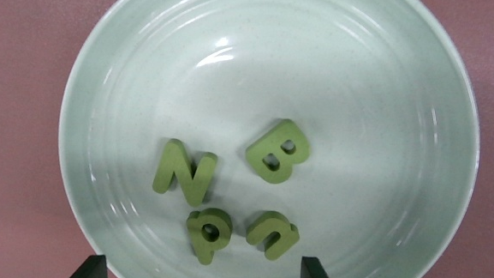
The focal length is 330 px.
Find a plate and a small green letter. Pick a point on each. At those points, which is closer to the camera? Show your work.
Plate: at (245, 38), depth ≈ 16.5 cm
Small green letter: at (209, 226), depth ≈ 19.5 cm
Compare the depths: 16.5 < 19.5
Closer to the camera: plate
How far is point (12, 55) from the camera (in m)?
0.184
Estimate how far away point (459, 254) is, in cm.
19.2
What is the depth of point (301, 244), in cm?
19.4
